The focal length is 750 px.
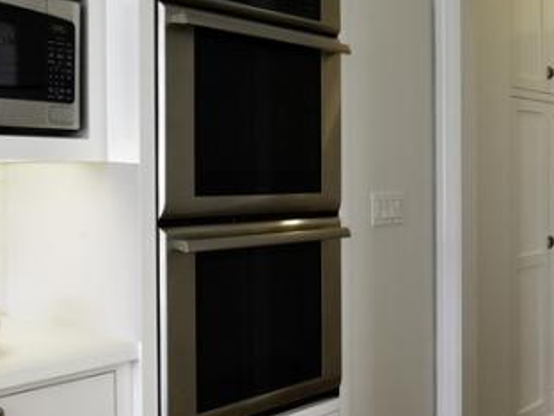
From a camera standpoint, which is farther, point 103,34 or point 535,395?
point 535,395

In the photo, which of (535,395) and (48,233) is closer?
(48,233)

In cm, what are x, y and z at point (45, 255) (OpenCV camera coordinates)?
(-64, 13, 206)

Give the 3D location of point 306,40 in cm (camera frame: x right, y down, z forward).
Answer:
(8, -47, 207)

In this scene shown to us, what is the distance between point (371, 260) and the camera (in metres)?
2.58

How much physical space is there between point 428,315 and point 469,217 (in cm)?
41

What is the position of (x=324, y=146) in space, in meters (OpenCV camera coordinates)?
(0.14, -0.18, 2.19)

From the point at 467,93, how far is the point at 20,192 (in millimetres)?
1713

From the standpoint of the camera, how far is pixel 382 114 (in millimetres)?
2623

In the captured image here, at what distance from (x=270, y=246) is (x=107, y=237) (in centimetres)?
45

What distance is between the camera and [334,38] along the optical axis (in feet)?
7.28

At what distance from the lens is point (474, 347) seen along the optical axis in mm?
2966

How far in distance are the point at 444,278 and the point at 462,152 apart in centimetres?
49

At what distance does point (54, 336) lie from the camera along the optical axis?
1878 millimetres

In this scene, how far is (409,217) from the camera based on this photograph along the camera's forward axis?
2.78 meters

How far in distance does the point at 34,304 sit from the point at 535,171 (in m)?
2.54

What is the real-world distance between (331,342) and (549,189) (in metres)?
2.04

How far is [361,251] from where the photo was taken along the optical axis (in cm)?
252

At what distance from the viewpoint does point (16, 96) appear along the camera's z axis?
1666 millimetres

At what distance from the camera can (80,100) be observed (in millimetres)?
1786

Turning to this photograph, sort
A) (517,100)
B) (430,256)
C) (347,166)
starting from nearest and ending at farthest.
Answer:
(347,166) < (430,256) < (517,100)

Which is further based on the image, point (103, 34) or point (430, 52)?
point (430, 52)

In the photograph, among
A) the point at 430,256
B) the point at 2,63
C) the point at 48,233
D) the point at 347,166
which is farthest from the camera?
the point at 430,256
